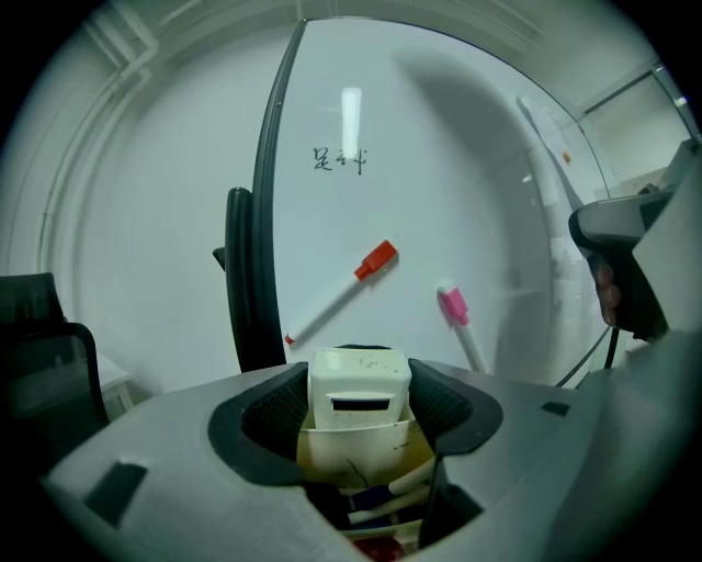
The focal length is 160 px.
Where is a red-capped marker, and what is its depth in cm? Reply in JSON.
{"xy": [374, 262], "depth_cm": 12.1}
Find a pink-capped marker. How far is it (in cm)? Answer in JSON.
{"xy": [450, 293], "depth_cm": 12.8}
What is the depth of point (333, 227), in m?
0.128
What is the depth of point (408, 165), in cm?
13.1
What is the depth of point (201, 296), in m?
0.126
